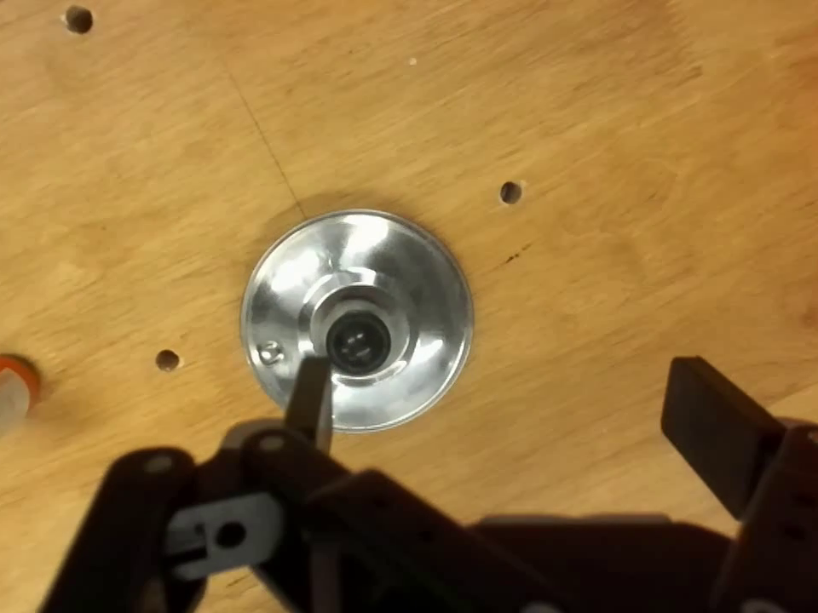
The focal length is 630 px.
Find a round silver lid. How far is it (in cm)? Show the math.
Position in the image: (357, 292)
Endpoints: (252, 274), (463, 364)
Apparent size = √((463 - 252)² + (364 - 274)²) = 229 px
Real size ≈ 9.3 cm
Distance = focal length · real size / apparent size = 630 · 9.3 / 229 = 25.6 cm
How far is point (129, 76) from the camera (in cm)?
23.1
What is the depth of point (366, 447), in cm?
27.6
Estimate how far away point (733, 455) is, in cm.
13.1
